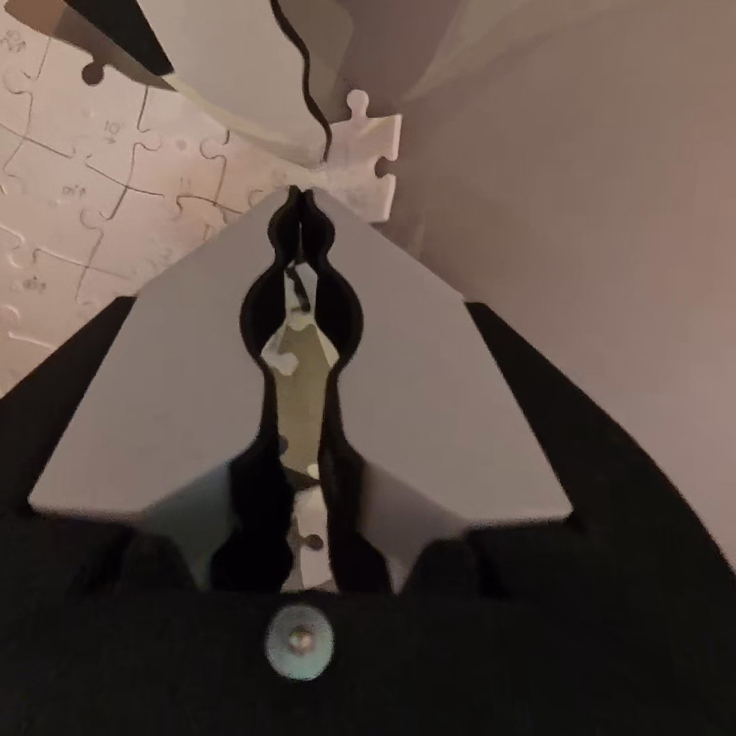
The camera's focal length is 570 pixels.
[INFO] pixel (x=202, y=269) z-depth: 9.7 centimetres
[INFO] pixel (x=244, y=686) depth estimate: 5.2 centimetres
[INFO] farther item, pixel (x=129, y=393) vs pixel (x=330, y=174): pixel (x=330, y=174)
[INFO] closest between pixel (x=342, y=564) and pixel (x=546, y=246): pixel (x=546, y=246)
[INFO] est. distance pixel (x=244, y=686) to pixel (x=546, y=246): 11.6 centimetres
[INFO] pixel (x=202, y=310) z-depth: 9.0 centimetres
[INFO] spatial distance pixel (x=129, y=393) to pixel (x=202, y=310): 1.9 centimetres
